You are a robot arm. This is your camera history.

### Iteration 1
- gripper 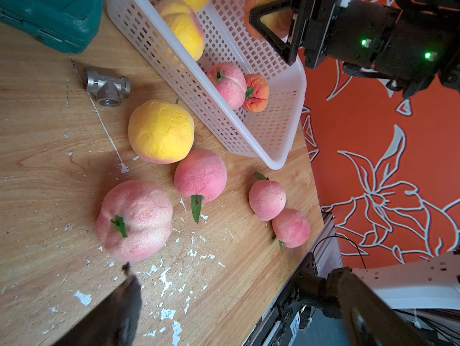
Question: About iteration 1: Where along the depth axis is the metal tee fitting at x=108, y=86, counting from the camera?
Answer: 237 mm.

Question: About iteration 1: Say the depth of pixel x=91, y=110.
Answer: 264 mm.


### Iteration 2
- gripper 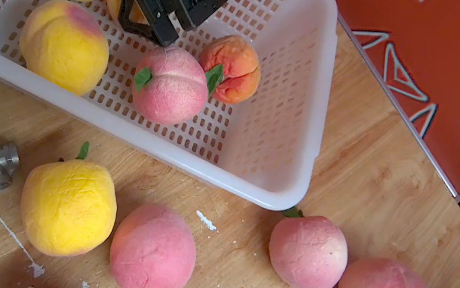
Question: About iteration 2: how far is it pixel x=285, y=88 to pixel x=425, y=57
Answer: 339 mm.


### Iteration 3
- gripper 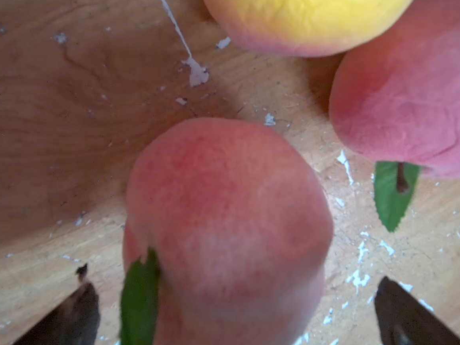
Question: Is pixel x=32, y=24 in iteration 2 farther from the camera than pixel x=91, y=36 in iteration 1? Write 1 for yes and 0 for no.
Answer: 1

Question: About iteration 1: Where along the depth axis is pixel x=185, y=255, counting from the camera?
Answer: 327 mm.

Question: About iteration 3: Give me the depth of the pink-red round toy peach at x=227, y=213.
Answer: 70 mm.

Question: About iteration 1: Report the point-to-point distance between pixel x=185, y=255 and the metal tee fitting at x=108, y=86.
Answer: 242 mm.

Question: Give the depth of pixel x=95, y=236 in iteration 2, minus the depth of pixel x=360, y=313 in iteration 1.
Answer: 159 mm.

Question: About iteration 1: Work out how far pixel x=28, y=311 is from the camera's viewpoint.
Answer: 210 mm.

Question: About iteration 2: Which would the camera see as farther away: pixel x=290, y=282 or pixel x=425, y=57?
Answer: Pixel x=425, y=57.

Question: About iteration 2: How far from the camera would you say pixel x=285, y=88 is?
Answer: 380 mm.

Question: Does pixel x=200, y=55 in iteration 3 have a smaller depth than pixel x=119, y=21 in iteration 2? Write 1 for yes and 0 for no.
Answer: 1

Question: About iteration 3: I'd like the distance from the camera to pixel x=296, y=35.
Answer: 76 mm.

